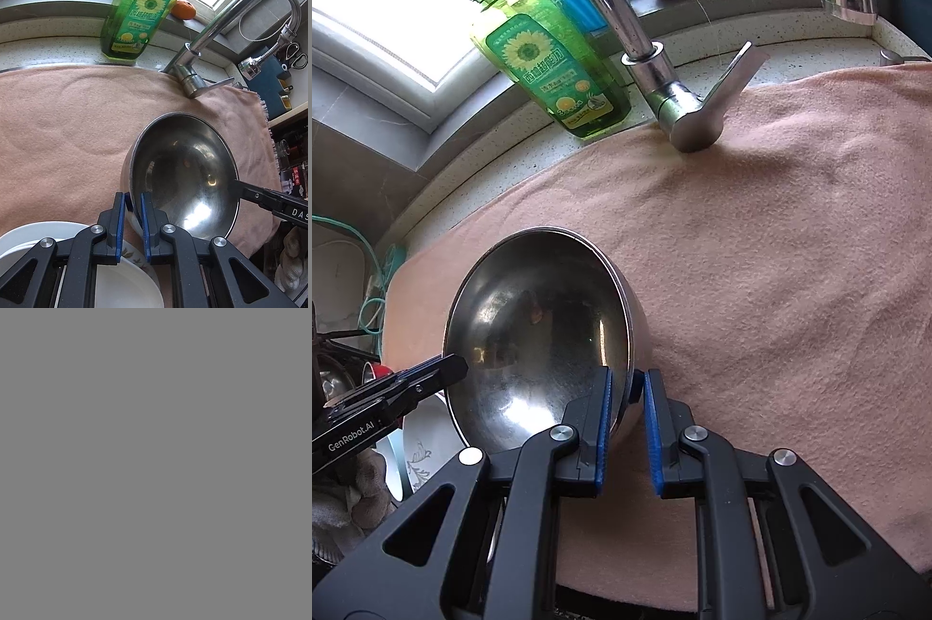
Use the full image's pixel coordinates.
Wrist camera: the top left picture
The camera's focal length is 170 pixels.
the steel bowl seen at (x=183, y=175)/the chrome tap seen at (x=192, y=80) farther from lens ... the chrome tap
the green dish-soap bottle seen at (x=136, y=19) camera depth ... 20.4cm
pixel (x=152, y=103) camera distance ... 24.8cm
